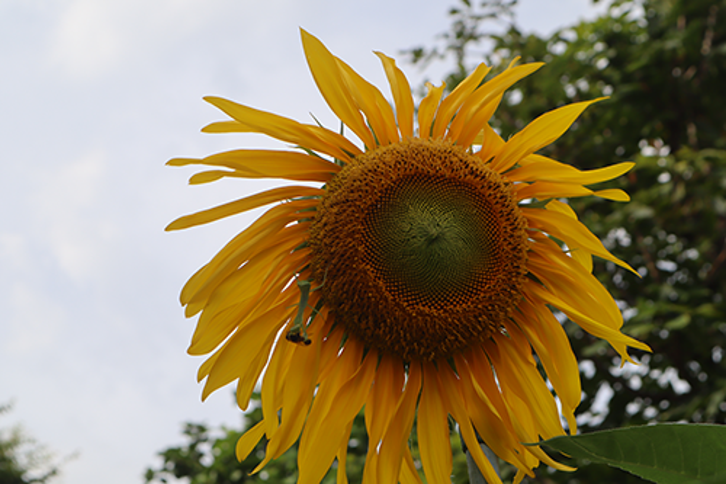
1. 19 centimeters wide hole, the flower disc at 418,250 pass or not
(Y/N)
Y
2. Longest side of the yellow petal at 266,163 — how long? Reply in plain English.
Roughly 8.6 centimeters.
